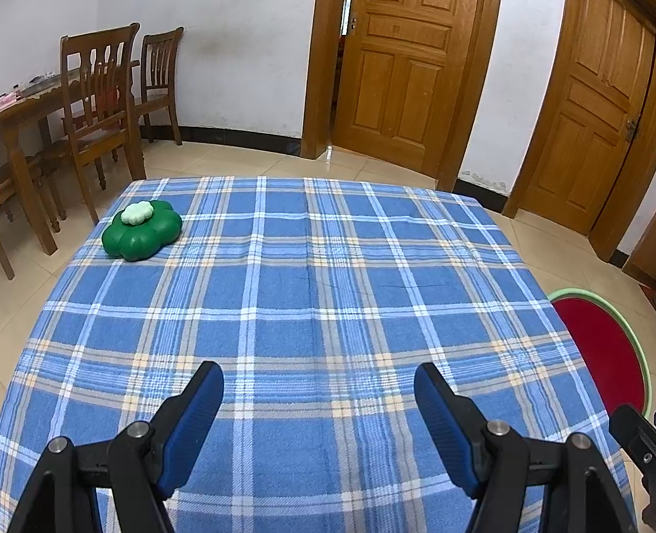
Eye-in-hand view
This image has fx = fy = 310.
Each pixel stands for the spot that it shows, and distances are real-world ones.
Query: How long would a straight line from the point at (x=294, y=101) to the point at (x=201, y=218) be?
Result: 168.9 centimetres.
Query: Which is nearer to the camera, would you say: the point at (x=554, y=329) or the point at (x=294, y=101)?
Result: The point at (x=554, y=329).
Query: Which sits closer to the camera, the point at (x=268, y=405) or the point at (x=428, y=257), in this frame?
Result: The point at (x=268, y=405).
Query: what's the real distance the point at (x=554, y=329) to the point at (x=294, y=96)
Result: 188.2 centimetres.
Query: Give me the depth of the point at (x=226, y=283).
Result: 27.6 centimetres.
